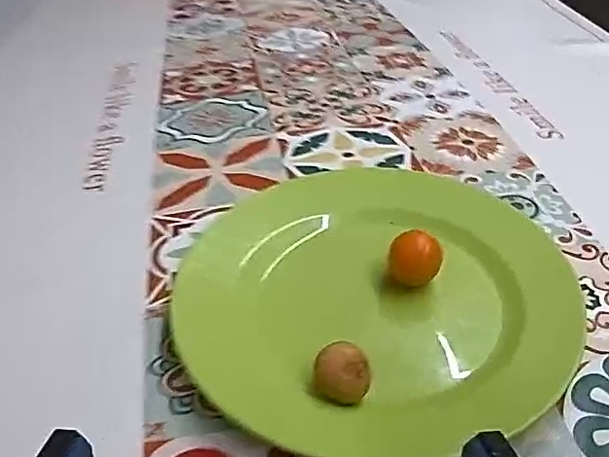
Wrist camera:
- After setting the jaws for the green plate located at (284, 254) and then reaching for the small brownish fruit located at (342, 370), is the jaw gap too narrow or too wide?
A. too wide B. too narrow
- A.
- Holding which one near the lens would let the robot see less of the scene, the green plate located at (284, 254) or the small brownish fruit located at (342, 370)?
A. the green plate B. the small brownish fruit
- A.
